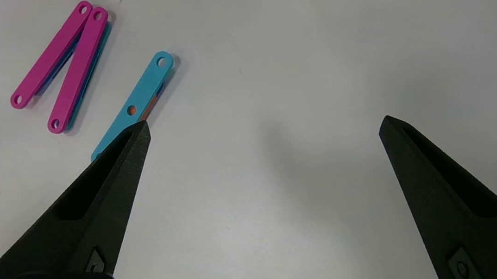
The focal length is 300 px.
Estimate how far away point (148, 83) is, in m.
0.264
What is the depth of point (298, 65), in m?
0.244
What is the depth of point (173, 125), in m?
0.264
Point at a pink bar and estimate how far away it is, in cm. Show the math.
Pixel: (63, 40)
Edge pixels: (14, 107), (90, 3)
Size in pixels = sqrt((90 - 14)**2 + (107 - 3)**2) = 129 px
Physical size ~ 12.9 cm
Depth = focal length * physical size / size in pixels = 300 * 12.9 / 129 = 30.0 cm
